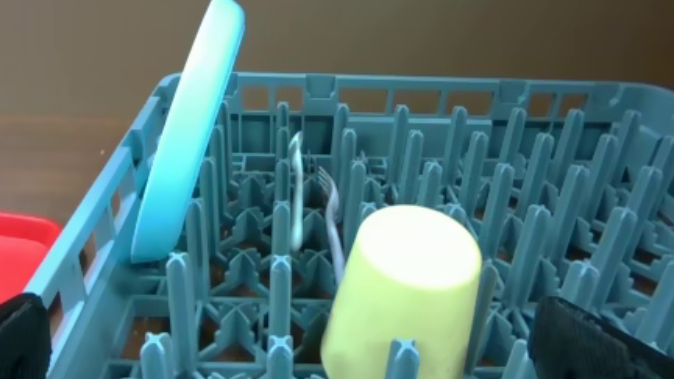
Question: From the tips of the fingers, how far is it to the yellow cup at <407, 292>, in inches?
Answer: Roughly 5.3 in.

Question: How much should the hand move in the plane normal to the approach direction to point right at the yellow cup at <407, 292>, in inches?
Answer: Right by 2.0 in, down by 3.1 in.

